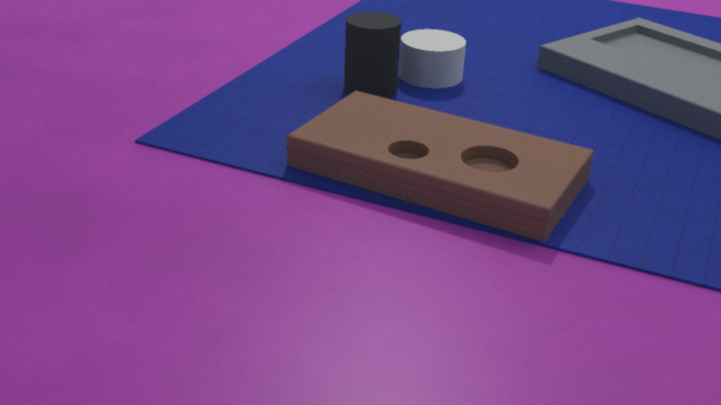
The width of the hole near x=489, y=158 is 2.0 cm.
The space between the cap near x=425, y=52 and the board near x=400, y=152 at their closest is 4.5 cm.
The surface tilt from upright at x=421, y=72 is 0 degrees.
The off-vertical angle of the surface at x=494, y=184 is 90 degrees.
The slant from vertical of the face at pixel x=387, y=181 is 0 degrees.
